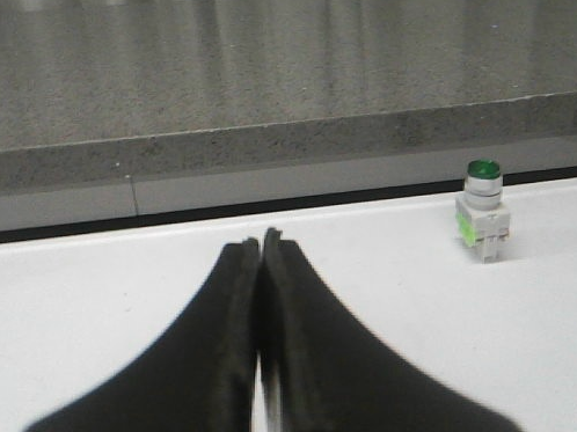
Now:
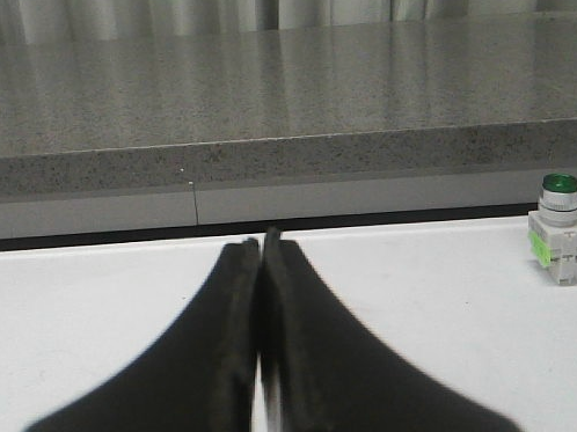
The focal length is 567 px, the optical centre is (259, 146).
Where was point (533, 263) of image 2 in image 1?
[459, 241]
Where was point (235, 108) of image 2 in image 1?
[171, 93]
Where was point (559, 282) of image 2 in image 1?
[483, 259]
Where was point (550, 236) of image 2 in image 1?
[476, 219]
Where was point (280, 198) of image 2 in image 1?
[219, 187]
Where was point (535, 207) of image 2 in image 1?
[461, 188]
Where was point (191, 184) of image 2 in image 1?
[128, 177]
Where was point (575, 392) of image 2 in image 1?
[494, 370]
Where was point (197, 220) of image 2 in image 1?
[134, 211]
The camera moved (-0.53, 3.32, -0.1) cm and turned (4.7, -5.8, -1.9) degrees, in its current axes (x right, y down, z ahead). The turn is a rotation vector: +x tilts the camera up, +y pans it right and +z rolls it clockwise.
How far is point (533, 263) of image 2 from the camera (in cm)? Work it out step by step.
Match in image 1: (459, 241)
Lens distortion: small
Without the rotation = (459, 241) rotated by (-4.7, 5.8, 1.9) degrees = (526, 303)
Shift in y = 303 - 263 = 40 px
Pixels from centre = 303 - 146 = 157 px
Depth = (focal length · move down - pixels from centre · move ahead) / shift = (567 · 3.32 - 157 · (-0.1)) / 40 = (1882.44 - (-15.7)) / 40 = 1898.14 / 40 = 47.5 cm
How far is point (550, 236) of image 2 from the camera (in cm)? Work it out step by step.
Match in image 1: (476, 219)
Lens distortion: small
Without the rotation = (476, 219) rotated by (-4.7, 5.8, 1.9) degrees = (545, 280)
Shift in y = 280 - 236 = 44 px
Pixels from centre = 280 - 146 = 134 px
Depth = (focal length · move down - pixels from centre · move ahead) / shift = (567 · 3.32 - 134 · (-0.1)) / 44 = (1882.44 - (-13.4)) / 44 = 1895.84 / 44 = 43.1 cm
